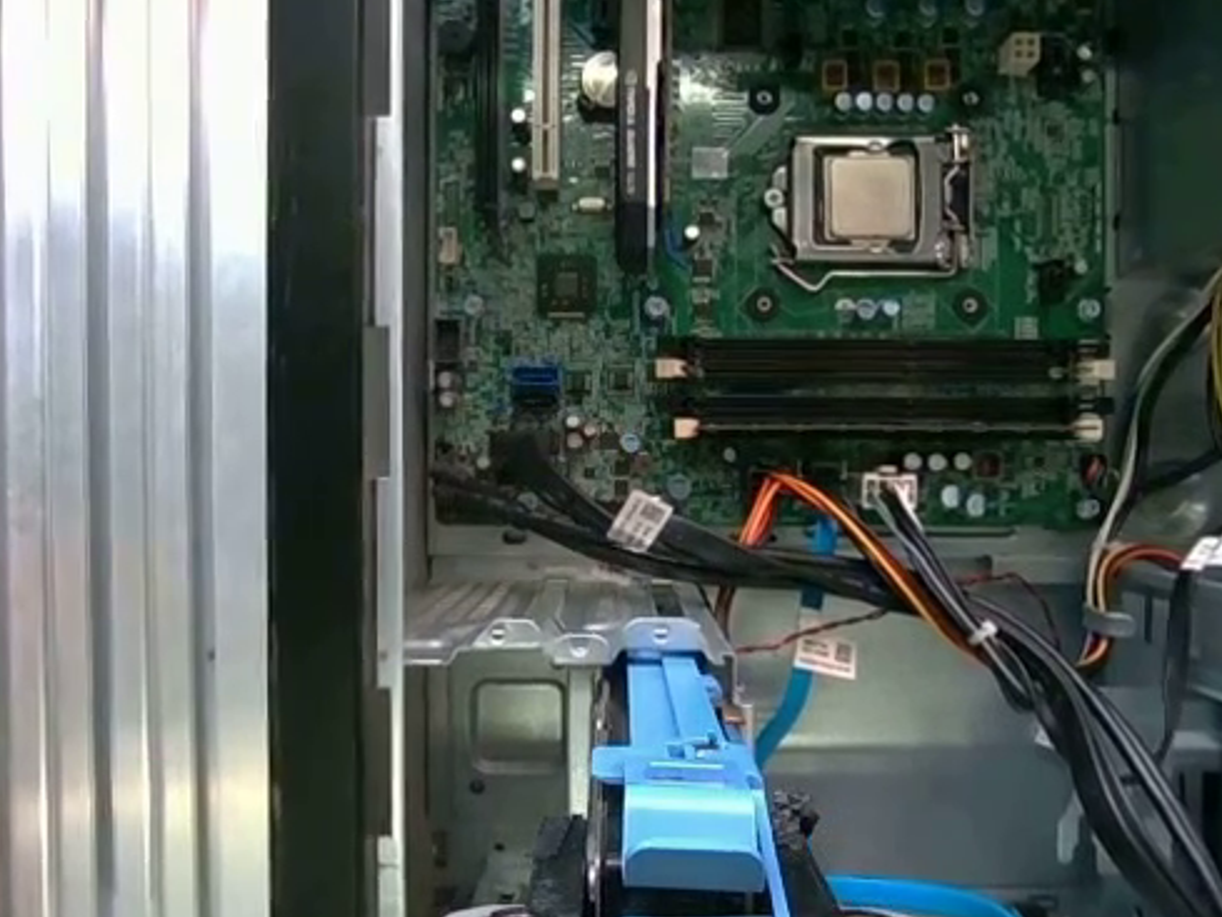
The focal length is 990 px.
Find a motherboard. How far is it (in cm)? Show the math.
Position in the image: (770, 116)
Edges: (436, 196), (1108, 196)
Apparent span = 1108 - 436 = 672 px
Actual span: about 24.4 cm
Depth = focal length * actual span / apparent span = 990 * 24.4 / 672 = 35.9 cm
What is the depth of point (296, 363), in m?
0.202
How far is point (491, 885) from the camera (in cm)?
37.0
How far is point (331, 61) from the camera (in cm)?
20.2
